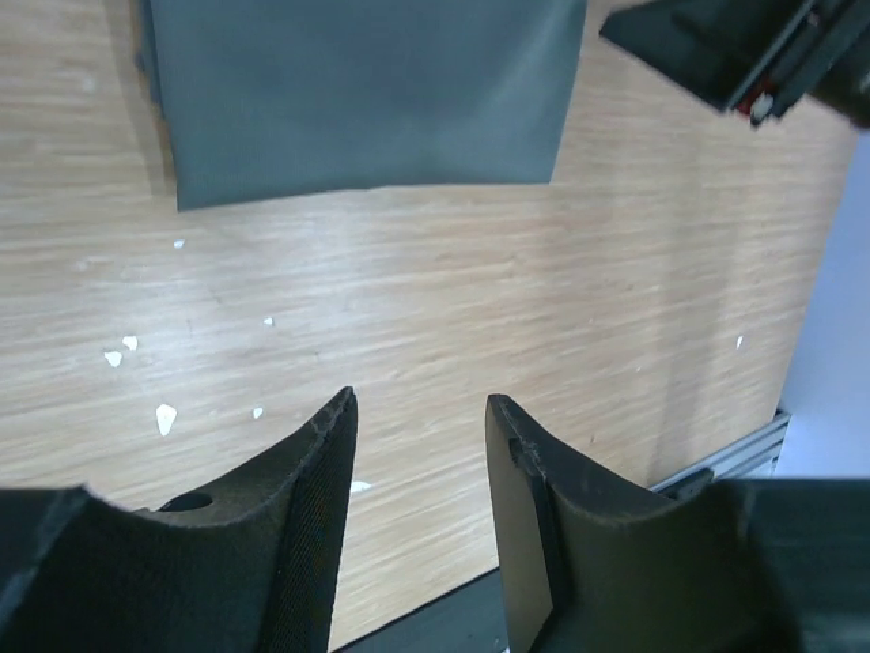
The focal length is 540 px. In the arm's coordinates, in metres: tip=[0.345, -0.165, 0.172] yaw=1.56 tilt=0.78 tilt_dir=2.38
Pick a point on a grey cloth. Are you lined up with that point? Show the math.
Grey cloth: at (286, 95)
Spot straight below the gripper: (253, 278)
Gap right in the image ≈ 0.021 m
Gap up in the image ≈ 0.087 m
Image right, in the arm's axes = (cos(yaw), sin(yaw)) = (cos(1.56), sin(1.56)) = (0.011, 1.000)
Image up, in the arm's axes = (-sin(yaw), cos(yaw)) = (-1.000, 0.011)
Move = gap right × image right + gap up × image up = 0.021 × (0.011, 1.000) + 0.087 × (-1.000, 0.011) = (-0.087, 0.022) m
New position = tip + move = (0.345, -0.165) + (-0.087, 0.022) = (0.258, -0.143) m
Distance to move = √((-0.087)² + 0.022²) = 0.090 m
Lined up (within 0.02 m)? 0.090 ≥ 0.02, so no
